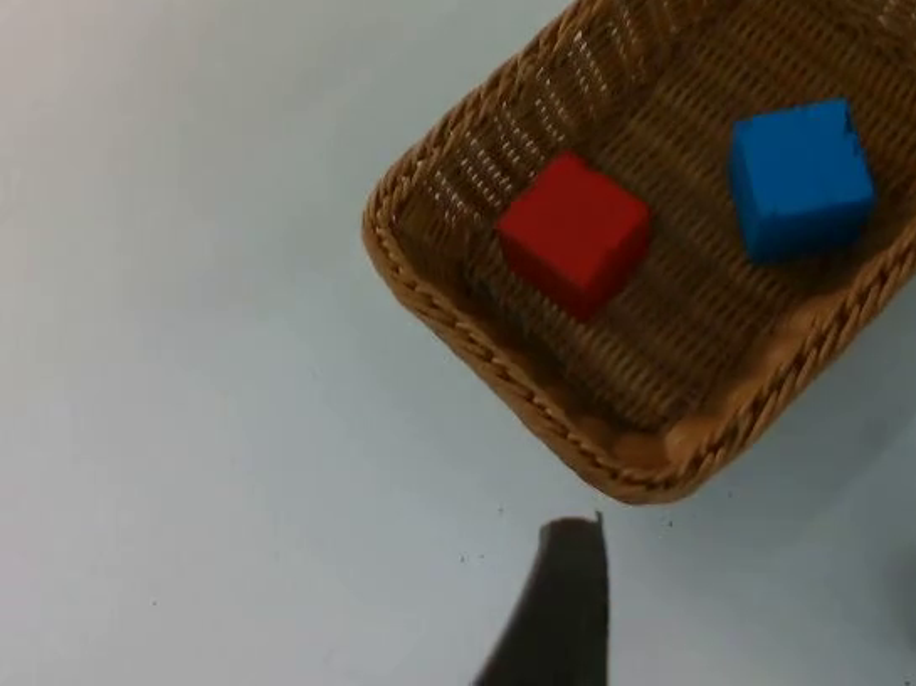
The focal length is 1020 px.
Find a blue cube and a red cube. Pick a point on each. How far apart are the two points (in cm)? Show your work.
Blue cube: pixel (797, 168), depth ≈ 44.1 cm
Red cube: pixel (573, 232), depth ≈ 44.3 cm
Difference across the image ≈ 10.0 cm
Depth difference = 44.3 - 44.1 = 0.2 cm
Distance = √(difference across the image² + depth difference²) = √(10.0² + 0.2²) = 10.0 cm
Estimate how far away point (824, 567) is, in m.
0.446
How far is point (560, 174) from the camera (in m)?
0.453
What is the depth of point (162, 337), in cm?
51.1
